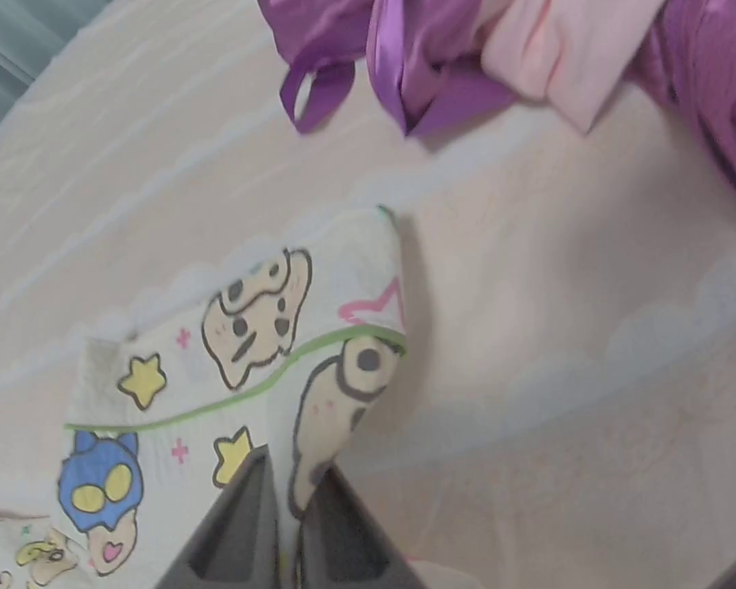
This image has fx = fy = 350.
Distance from camera: which is greater, the spot at pixel (14,63) or the spot at pixel (143,258)?
=> The spot at pixel (14,63) is further away.
What's the distance to the spot at pixel (113,184) from the camera position?
=> It's roughly 7.3 inches from the lens.
The spot at pixel (14,63) and the spot at pixel (536,372): distance?
=> About 64.9 inches.
How far is the spot at pixel (193,398) from me, looking through this camera?
=> That's 4.1 inches.
What's the depth to the spot at pixel (543,66)?
=> Estimated at 3.5 inches.
checking depth order, the spot at pixel (73,87) or the spot at pixel (536,372) nearer the camera?
=> Going with the spot at pixel (536,372).
